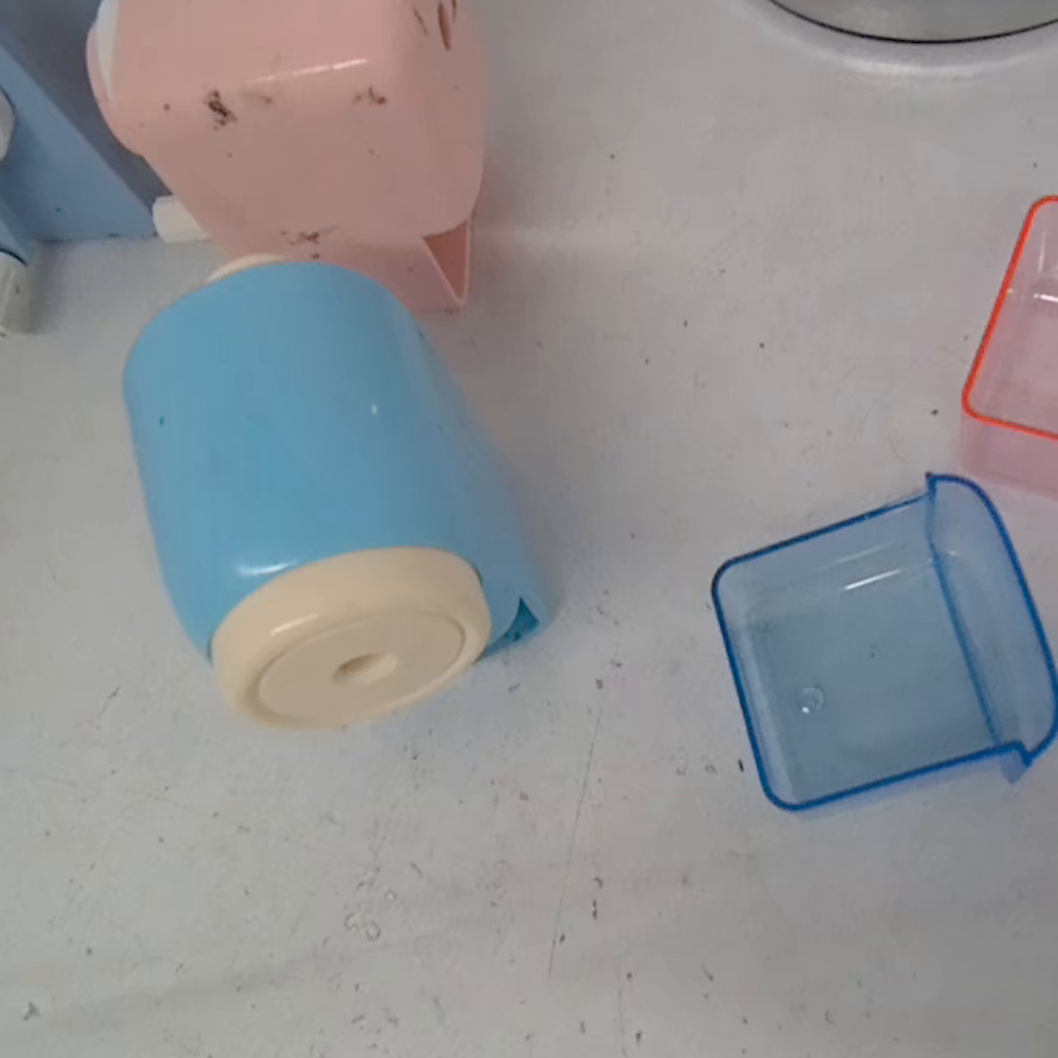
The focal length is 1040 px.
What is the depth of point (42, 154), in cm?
26.5
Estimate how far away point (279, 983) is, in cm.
23.4
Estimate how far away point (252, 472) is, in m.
0.171
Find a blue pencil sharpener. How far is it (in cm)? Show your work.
Position in the image: (349, 576)
Edge pixels: (163, 576), (463, 402)
Span in the image = √((463 - 163)² + (576 - 402)²) = 347 px
Actual span ≈ 6.1 cm
Distance = focal length × actual span / span in the image = 1040 × 6.1 / 347 = 18.3 cm
